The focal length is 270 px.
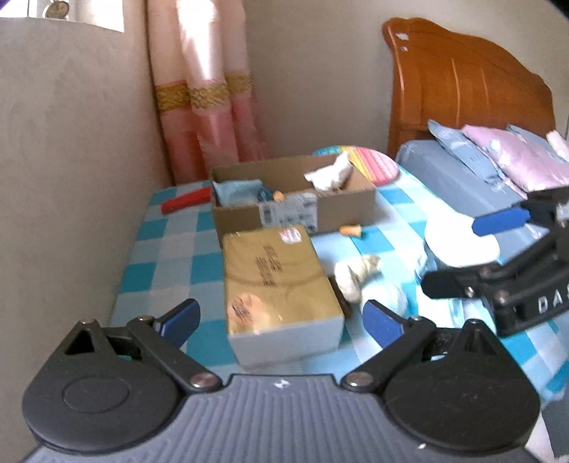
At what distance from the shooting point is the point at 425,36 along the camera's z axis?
0.841 m

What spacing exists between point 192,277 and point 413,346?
29.9cm

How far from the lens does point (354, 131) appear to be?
1216 mm

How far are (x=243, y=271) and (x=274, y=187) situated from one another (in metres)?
0.246

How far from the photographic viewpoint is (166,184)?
611mm

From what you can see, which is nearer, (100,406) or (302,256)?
(100,406)

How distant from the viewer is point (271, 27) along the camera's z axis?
0.854 meters

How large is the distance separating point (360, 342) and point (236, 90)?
0.606 metres

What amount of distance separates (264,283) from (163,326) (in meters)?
0.135

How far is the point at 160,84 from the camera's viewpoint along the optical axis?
19.82 inches

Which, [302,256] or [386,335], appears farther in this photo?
[302,256]

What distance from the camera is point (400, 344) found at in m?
0.075

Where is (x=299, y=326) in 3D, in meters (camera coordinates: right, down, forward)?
(0.014, 0.068, 0.198)

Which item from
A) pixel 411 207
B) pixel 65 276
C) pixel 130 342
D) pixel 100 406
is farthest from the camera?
pixel 411 207

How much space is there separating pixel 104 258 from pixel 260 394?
0.326 meters

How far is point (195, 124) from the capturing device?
567 millimetres

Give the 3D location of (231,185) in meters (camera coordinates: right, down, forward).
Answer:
(-0.071, -0.076, 0.369)

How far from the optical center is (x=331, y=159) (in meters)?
0.448

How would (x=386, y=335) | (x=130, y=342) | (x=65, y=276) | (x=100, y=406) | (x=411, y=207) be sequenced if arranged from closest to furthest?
(x=100, y=406)
(x=130, y=342)
(x=386, y=335)
(x=65, y=276)
(x=411, y=207)

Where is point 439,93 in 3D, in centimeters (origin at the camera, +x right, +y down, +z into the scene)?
(75.1, -69.1, 95.3)

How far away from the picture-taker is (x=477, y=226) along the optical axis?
16.2 cm

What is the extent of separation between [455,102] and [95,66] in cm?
142.2

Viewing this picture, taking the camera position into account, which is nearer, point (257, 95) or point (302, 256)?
point (302, 256)
